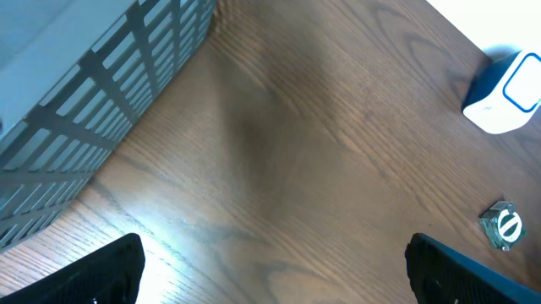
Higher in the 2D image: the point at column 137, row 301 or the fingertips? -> the fingertips
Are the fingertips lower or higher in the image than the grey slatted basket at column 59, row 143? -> lower
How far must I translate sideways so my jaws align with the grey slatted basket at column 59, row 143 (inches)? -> left by 5.7
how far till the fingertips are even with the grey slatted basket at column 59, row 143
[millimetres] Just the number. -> 98
